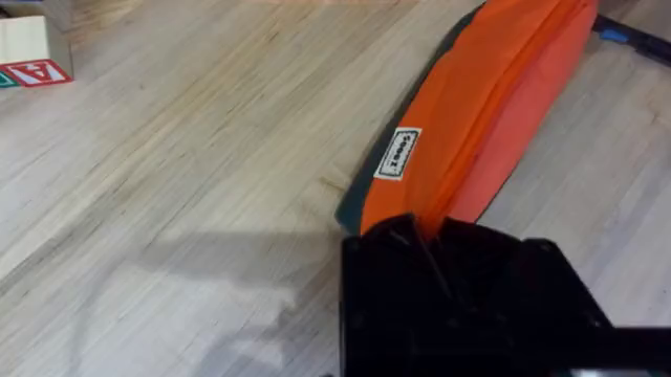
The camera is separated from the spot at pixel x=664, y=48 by 32.9 centimeters.
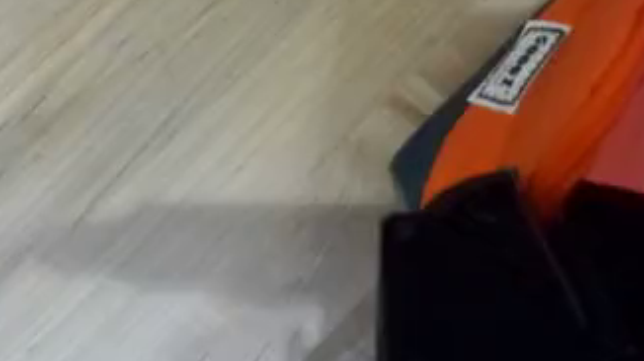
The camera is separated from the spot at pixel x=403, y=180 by 26.7 centimeters.
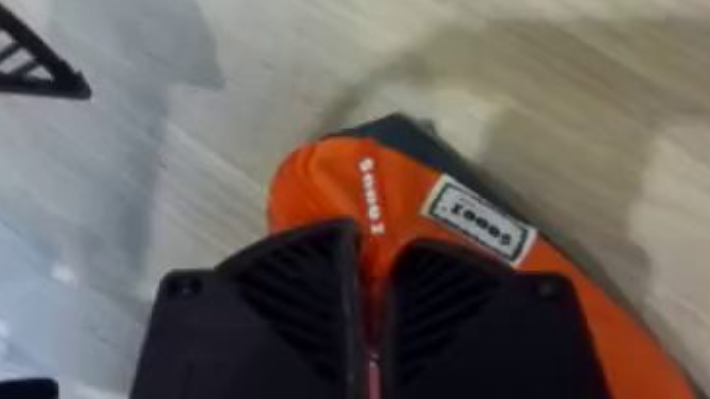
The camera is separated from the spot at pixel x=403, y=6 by 27.4 centimeters.
